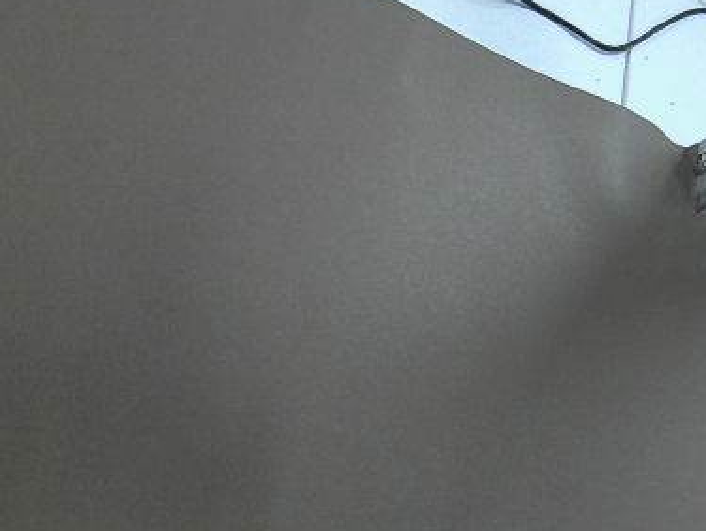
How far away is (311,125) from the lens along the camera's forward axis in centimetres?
28.3

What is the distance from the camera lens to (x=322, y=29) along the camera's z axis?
0.299 meters

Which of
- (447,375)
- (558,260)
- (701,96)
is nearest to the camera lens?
(447,375)

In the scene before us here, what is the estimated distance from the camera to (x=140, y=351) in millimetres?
233

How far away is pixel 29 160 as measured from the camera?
0.792 ft

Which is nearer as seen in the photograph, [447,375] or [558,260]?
[447,375]

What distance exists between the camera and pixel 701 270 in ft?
1.070

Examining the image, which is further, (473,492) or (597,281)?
(597,281)

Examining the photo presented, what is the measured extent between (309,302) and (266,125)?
0.193ft

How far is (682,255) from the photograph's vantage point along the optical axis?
0.326 metres

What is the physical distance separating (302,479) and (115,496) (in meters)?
0.048

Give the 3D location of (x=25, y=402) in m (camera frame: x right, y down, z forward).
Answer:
(-0.079, 0.033, 0.217)

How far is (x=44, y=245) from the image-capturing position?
9.22 inches

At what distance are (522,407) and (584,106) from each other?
0.420ft

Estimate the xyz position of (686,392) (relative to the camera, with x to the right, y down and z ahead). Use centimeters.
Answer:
(11.8, 4.5, 30.3)

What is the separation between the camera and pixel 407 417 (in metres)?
0.256

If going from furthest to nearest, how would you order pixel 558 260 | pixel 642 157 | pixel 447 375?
pixel 642 157 → pixel 558 260 → pixel 447 375

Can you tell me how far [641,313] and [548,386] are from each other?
54 millimetres

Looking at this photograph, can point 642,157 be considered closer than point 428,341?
No

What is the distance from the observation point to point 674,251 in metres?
0.325

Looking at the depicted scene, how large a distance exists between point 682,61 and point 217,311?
1.377ft

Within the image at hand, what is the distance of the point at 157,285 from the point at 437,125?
11.6 cm

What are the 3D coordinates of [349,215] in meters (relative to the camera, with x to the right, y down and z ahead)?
(-0.001, -0.016, 0.275)
